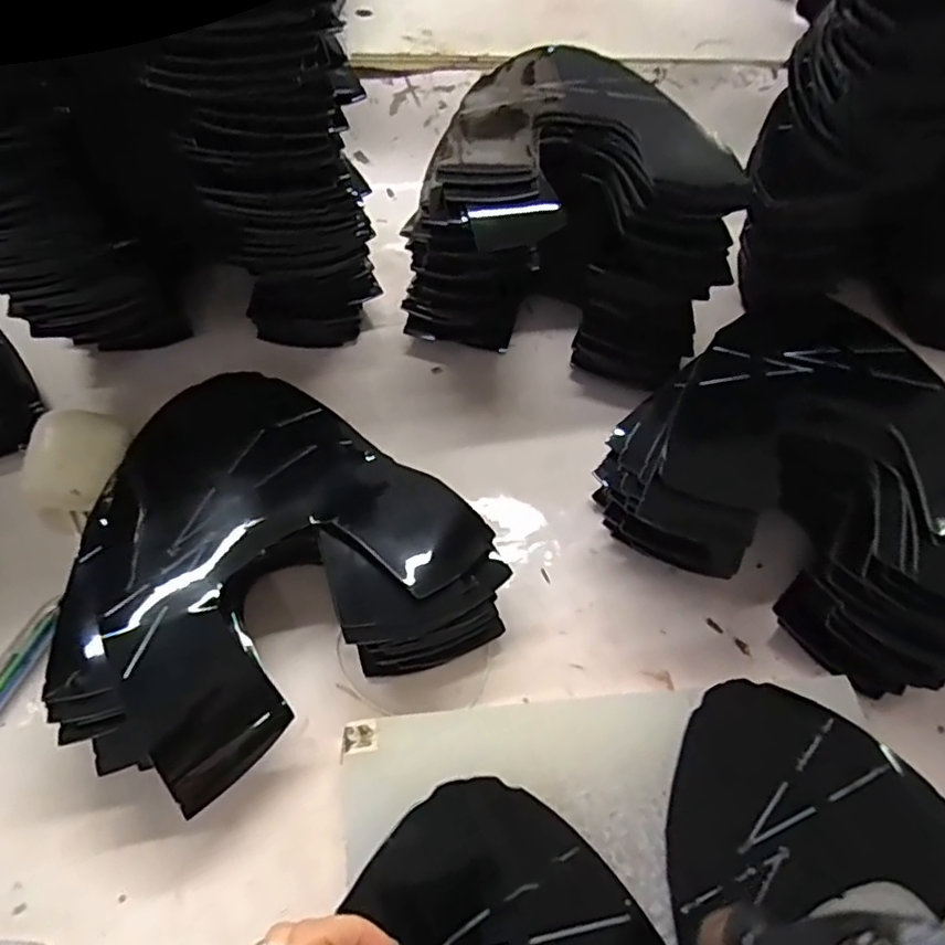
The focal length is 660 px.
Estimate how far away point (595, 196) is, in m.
0.41
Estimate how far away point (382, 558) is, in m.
0.33
